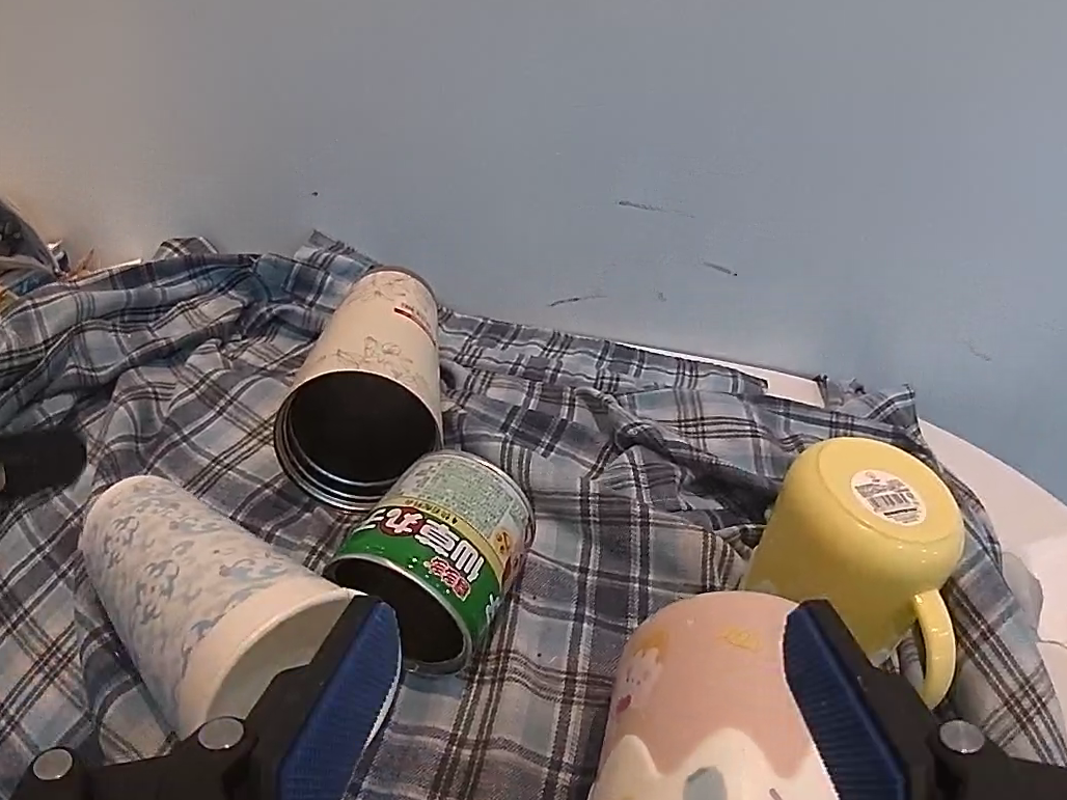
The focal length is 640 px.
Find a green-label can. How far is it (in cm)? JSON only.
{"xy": [436, 554], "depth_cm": 22.0}
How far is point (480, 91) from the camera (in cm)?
40.1
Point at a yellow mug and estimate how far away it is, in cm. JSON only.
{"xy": [864, 535], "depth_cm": 21.8}
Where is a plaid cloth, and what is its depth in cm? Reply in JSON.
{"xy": [485, 781], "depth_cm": 20.7}
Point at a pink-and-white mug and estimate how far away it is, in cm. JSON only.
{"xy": [712, 762], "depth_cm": 14.8}
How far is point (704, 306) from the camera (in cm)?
48.5
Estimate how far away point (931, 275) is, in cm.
44.5
